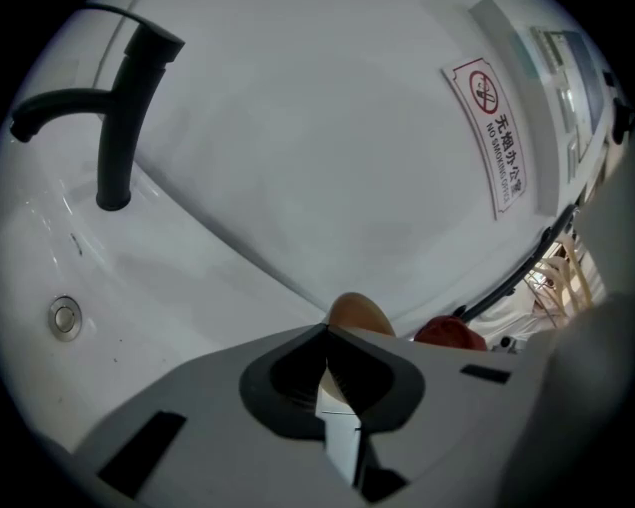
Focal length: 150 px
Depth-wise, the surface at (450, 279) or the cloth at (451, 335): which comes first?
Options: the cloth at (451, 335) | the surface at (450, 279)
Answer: the cloth at (451, 335)
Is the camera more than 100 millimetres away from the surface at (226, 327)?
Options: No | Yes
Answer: Yes
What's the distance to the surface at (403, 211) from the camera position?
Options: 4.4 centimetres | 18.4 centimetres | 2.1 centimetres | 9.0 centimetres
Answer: 18.4 centimetres
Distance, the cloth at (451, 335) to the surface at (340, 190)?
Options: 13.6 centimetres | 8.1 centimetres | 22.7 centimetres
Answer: 22.7 centimetres
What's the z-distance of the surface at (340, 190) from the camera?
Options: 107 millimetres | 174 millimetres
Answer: 174 millimetres
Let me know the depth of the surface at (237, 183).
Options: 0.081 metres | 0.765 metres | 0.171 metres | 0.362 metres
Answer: 0.171 metres
